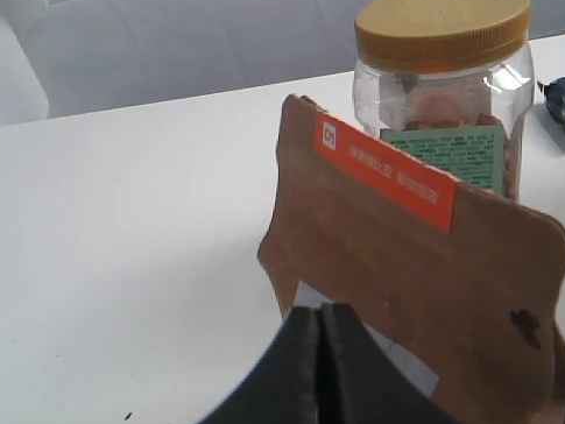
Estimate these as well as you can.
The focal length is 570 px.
Q1. what's the forward distance to the brown paper bag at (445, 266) from the fingertips along the gripper's axis
Measure in meters.
A1. 0.07 m

Q2. Is the tool tip left of the brown paper bag?
A2. yes

